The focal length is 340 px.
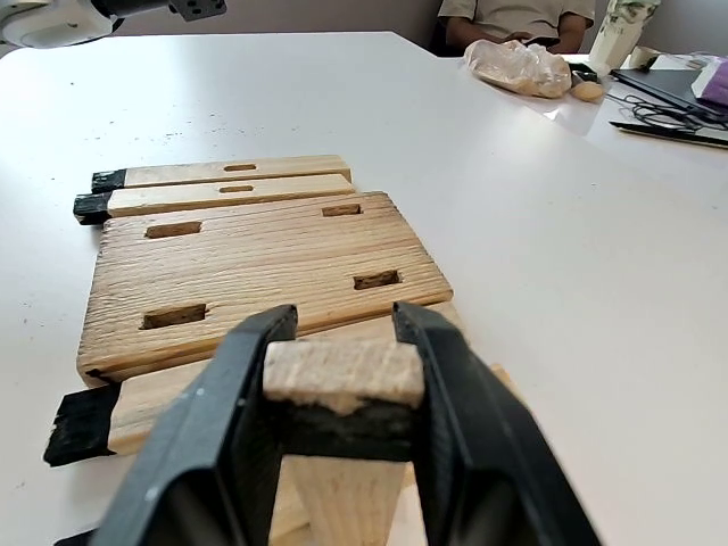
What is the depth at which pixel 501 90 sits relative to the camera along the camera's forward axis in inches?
22.61

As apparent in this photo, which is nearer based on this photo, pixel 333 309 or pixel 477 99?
pixel 333 309

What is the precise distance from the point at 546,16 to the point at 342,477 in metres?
1.50

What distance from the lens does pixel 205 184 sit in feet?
0.92

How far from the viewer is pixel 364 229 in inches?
10.20

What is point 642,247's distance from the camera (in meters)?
0.32

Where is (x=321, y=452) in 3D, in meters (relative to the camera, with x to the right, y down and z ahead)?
(-0.007, 0.034, 0.074)

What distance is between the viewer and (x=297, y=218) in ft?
0.85

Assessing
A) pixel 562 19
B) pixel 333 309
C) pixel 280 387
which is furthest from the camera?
pixel 562 19

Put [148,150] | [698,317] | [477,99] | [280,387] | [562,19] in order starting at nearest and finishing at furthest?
[280,387] → [698,317] → [148,150] → [477,99] → [562,19]

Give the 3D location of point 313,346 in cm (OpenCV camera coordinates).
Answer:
(-0.9, 1.1, 7.2)

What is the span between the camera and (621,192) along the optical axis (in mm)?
374

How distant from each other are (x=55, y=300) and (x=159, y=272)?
0.287 feet

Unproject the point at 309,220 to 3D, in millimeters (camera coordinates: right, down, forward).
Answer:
(-34, -55, 260)

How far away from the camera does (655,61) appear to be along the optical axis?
0.73m

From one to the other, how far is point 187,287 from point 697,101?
0.85 m

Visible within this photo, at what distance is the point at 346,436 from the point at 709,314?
0.34 m

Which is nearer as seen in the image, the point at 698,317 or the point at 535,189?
the point at 698,317

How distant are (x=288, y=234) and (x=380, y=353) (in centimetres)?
18.9

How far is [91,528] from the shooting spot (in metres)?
0.15

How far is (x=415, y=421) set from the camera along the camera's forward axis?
0.220 ft

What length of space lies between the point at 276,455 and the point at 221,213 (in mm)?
217

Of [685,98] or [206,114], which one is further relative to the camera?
[685,98]
